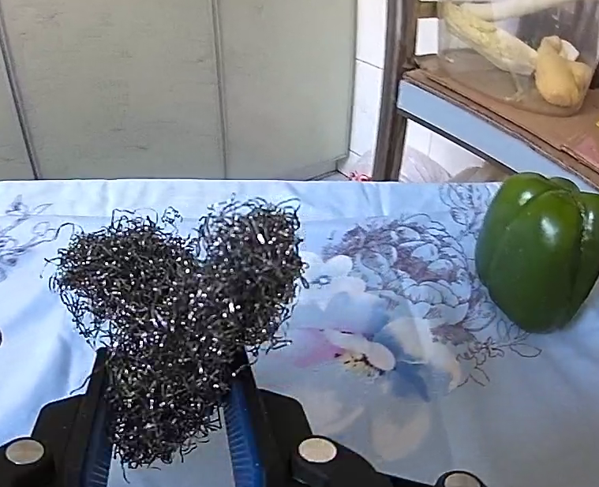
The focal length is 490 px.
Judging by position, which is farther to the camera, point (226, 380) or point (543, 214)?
point (543, 214)

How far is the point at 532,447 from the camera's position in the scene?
0.726 ft

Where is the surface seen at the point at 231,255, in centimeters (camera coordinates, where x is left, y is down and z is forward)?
(1.4, 0.2, 10.1)

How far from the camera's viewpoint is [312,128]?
117.0cm

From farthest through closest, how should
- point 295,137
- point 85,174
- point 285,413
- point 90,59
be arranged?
point 295,137
point 85,174
point 90,59
point 285,413

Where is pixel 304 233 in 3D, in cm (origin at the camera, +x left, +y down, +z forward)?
(-0.3, -0.7, 33.6)

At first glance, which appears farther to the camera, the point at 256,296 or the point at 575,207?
the point at 575,207

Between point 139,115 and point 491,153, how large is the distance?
25.63 inches

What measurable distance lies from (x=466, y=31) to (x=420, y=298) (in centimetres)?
37.8

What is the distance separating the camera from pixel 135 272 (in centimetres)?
10.8

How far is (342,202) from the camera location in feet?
1.16

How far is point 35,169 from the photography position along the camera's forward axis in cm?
78.0

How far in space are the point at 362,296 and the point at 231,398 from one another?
206 millimetres

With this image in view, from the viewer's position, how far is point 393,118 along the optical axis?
57.5 centimetres

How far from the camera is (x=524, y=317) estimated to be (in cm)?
27.3

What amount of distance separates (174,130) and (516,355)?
814 mm

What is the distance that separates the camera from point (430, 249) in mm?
330

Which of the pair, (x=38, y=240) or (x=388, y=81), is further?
(x=388, y=81)

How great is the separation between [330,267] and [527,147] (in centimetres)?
25.9

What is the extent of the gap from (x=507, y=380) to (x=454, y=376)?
0.03 meters

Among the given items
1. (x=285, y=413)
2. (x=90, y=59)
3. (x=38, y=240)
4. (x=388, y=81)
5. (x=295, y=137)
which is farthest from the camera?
(x=295, y=137)

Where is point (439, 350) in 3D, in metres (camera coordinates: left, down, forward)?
(-0.083, 0.060, 0.269)

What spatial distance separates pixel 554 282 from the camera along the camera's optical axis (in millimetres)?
250
